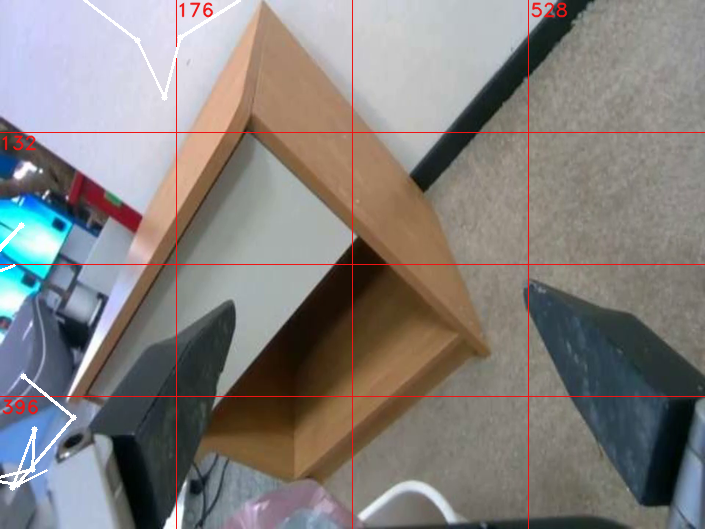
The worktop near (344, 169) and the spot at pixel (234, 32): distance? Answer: 327 millimeters
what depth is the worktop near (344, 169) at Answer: 446 millimeters
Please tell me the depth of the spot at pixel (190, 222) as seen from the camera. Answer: 369 millimeters
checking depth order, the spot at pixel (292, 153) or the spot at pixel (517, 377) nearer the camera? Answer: The spot at pixel (292, 153)
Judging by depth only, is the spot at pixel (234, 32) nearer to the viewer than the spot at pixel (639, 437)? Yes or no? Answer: No
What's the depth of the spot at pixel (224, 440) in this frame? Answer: 588 millimeters
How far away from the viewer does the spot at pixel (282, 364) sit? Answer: 782 millimeters
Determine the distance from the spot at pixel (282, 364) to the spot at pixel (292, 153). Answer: 504 millimeters
